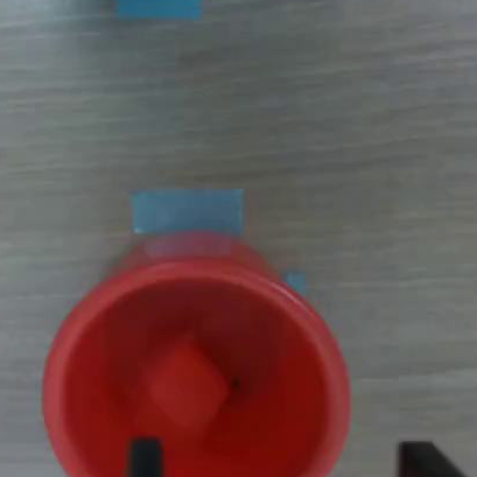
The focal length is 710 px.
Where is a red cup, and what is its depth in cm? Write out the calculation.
Location: (69, 380)
Edges: (46, 369), (345, 369)
Span in pixels = 345 - 46 = 299 px
Real span ~ 9.0 cm
Depth = focal length * real span / span in pixels = 710 * 9.0 / 299 = 21.4 cm
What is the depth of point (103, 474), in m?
0.23
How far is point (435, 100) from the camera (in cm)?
26.7
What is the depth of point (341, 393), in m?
0.21
